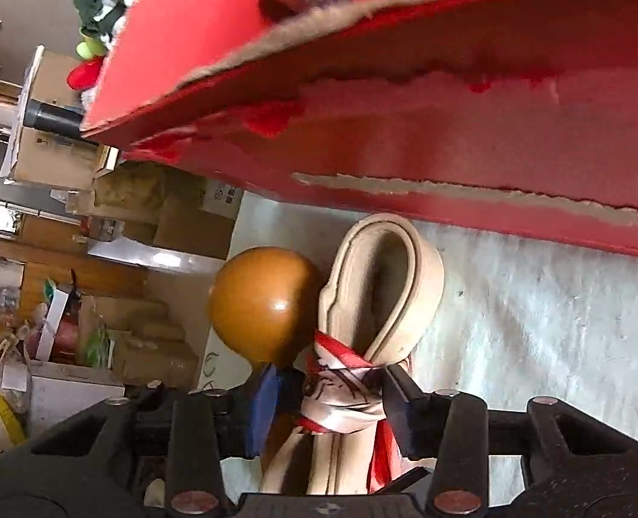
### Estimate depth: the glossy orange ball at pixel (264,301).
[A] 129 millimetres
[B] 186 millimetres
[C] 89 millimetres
[B]

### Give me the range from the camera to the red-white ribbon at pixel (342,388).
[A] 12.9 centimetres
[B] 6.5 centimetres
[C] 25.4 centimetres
[A]

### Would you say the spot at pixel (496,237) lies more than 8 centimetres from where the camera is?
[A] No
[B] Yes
[B]

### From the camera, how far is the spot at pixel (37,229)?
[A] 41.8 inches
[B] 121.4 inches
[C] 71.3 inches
[B]

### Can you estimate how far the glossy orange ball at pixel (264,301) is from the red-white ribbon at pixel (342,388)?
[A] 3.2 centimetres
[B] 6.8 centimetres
[B]

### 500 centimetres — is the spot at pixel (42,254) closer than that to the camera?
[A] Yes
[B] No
[A]

